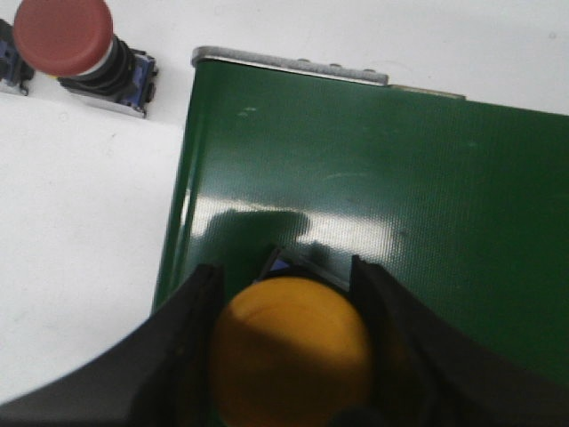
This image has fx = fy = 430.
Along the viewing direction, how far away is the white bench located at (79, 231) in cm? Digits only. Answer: 23.8
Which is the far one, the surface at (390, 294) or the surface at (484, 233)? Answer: surface at (484, 233)
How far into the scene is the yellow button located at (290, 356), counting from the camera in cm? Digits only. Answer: 9.9
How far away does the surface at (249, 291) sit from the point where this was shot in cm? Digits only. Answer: 10.9
